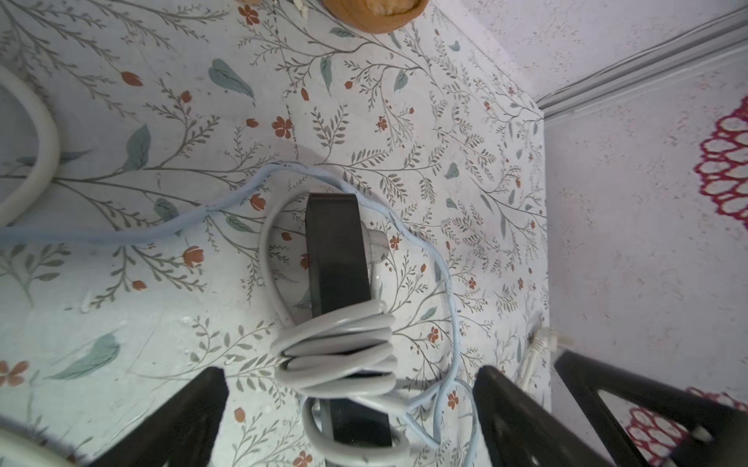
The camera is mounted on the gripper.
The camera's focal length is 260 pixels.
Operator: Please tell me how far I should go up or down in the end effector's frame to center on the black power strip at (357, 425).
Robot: 5 centimetres down
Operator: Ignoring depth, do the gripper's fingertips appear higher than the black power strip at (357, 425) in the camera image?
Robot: yes
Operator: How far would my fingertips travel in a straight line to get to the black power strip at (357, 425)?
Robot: 5 centimetres
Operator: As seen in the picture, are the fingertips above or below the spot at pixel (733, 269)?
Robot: below
